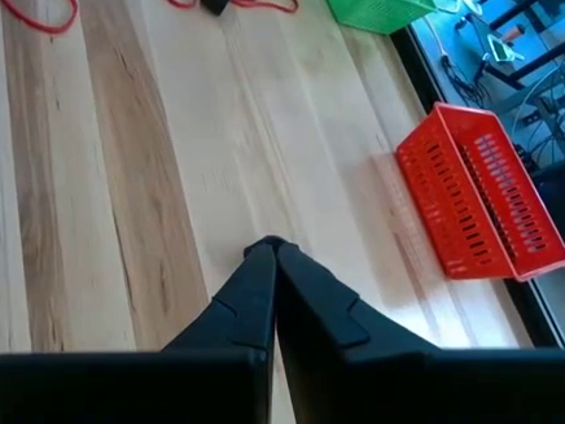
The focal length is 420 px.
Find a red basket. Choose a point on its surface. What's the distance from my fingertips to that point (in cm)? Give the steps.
Where the fingertips would meet: pixel (279, 261), depth ≈ 10.9 cm
Red basket: pixel (494, 235), depth ≈ 31.0 cm
Forward = object depth - fingertip depth = 31.0 - 10.9 = 20.1 cm
Right of the fingertips ≈ 17.9 cm
Down from the fingertips ≈ 1.5 cm
Distance = √(forward² + right² + down²) = √(20.1² + 17.9² + 1.5²) = 27.0 cm
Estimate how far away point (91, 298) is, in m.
0.194
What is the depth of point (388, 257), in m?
0.321
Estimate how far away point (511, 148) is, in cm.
39.5
